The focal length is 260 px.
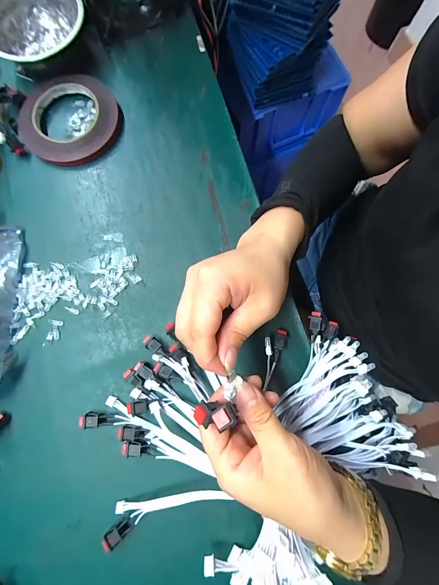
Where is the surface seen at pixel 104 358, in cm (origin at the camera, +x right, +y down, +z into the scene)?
(-12.2, 7.0, 27.2)

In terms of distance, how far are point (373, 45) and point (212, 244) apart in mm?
1823

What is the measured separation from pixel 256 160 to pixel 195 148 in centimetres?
57.5

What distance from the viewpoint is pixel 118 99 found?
0.33 m

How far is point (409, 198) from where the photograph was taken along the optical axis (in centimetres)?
18.7

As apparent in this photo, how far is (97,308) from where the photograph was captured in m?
0.28

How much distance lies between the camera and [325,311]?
1.245ft

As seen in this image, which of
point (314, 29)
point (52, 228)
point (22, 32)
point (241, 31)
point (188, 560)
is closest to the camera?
point (188, 560)

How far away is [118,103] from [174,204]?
0.16 m

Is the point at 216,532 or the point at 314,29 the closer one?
the point at 216,532

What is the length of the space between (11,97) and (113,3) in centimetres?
17.7

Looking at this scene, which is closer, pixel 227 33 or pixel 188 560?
pixel 188 560

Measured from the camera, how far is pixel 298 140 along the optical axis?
865 mm

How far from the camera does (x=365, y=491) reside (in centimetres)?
20.0

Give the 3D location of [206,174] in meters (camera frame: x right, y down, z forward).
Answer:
(-0.016, -0.143, 0.312)

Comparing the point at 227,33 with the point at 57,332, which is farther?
the point at 227,33

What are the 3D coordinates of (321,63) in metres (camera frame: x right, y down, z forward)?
(0.261, -0.586, 0.657)

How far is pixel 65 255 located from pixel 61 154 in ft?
0.41

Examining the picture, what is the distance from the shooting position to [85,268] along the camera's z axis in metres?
0.29

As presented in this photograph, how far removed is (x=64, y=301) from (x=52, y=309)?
15 mm

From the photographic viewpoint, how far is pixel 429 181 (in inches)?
6.86

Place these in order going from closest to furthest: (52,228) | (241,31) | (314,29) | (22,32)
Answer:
(52,228), (22,32), (314,29), (241,31)

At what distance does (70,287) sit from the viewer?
286 millimetres
